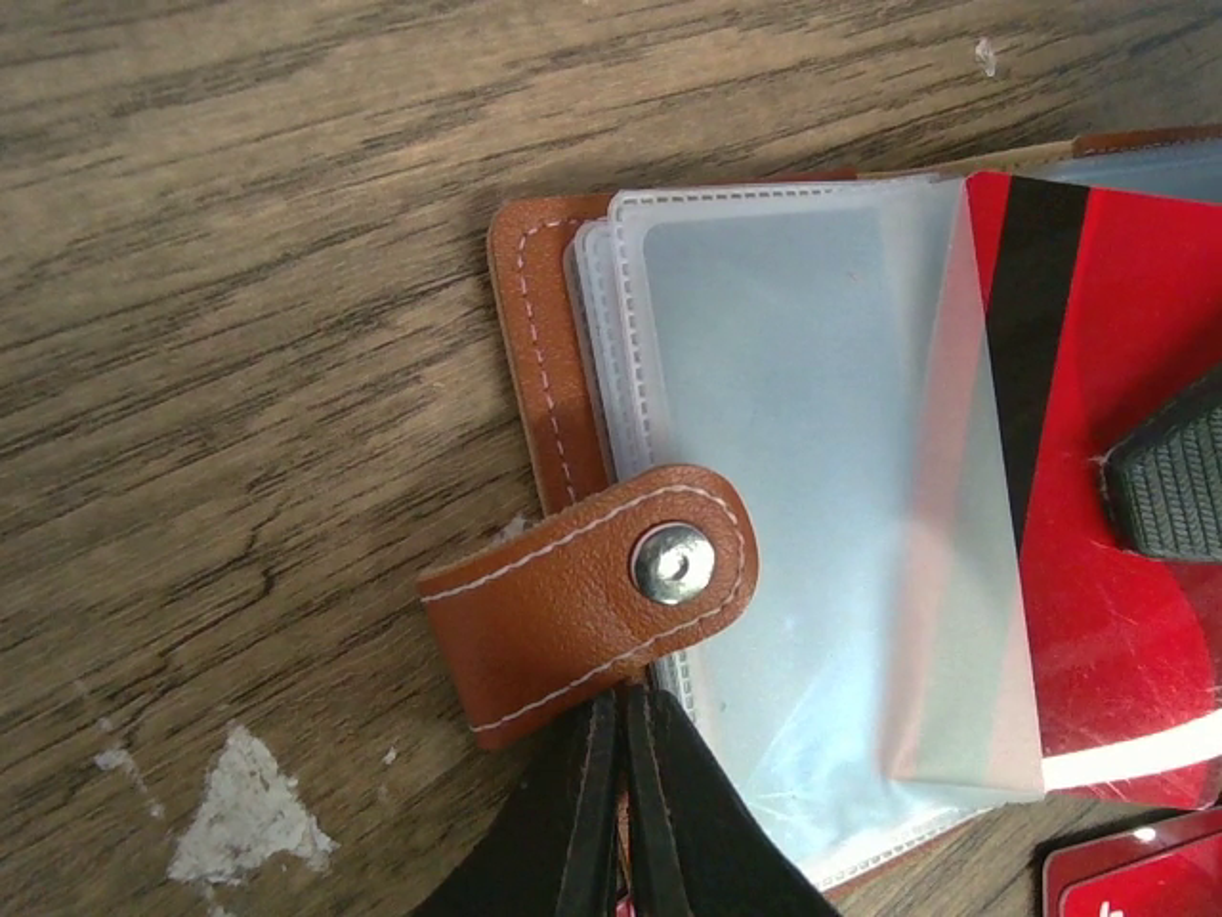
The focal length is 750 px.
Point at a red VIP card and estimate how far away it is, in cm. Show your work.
Pixel: (1100, 281)
Edges: (1095, 190), (1095, 793)
Size in the image = 793 - 190 = 603 px
Real size ≈ 8.7 cm
Distance = focal length · real size / size in the image = 750 · 8.7 / 603 = 10.8 cm
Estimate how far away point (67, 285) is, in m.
0.078
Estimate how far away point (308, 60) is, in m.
0.087
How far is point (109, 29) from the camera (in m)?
0.079
